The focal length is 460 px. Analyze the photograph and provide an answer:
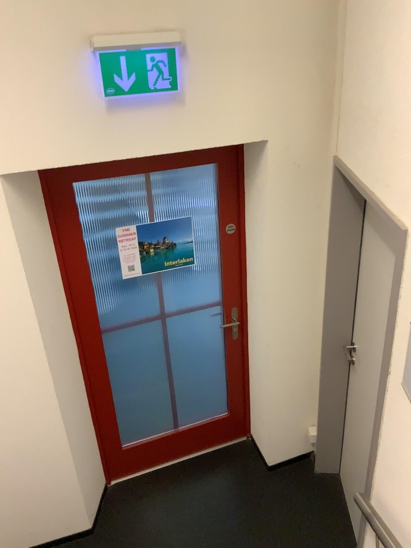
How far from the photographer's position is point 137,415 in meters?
3.20

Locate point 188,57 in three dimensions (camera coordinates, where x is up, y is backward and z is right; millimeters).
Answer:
(842, -1826, -65)

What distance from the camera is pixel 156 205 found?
2.41m

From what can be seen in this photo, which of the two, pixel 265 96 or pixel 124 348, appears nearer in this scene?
pixel 265 96

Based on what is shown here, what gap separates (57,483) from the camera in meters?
2.44

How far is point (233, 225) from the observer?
8.41 feet

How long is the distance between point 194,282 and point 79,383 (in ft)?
2.80

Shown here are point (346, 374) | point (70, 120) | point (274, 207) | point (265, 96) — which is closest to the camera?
point (70, 120)

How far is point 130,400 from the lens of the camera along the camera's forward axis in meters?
2.91

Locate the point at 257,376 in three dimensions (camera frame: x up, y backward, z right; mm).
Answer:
(-648, -2717, 312)

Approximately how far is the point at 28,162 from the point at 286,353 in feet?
5.65

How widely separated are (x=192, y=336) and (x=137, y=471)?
1006mm

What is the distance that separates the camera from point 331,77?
2.06 m

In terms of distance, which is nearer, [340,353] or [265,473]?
[340,353]

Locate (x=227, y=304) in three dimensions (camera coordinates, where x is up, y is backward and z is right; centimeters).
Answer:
(-22, -280, 14)

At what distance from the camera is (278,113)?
2.05 metres

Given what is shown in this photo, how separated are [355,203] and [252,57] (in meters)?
0.80

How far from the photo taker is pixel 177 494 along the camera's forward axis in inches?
112

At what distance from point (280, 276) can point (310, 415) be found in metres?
1.08

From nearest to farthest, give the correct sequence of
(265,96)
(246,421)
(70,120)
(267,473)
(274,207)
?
(70,120), (265,96), (274,207), (267,473), (246,421)

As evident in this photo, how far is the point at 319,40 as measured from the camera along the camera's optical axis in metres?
1.99

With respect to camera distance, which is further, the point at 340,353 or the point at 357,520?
the point at 340,353

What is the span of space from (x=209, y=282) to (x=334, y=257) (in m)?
0.76
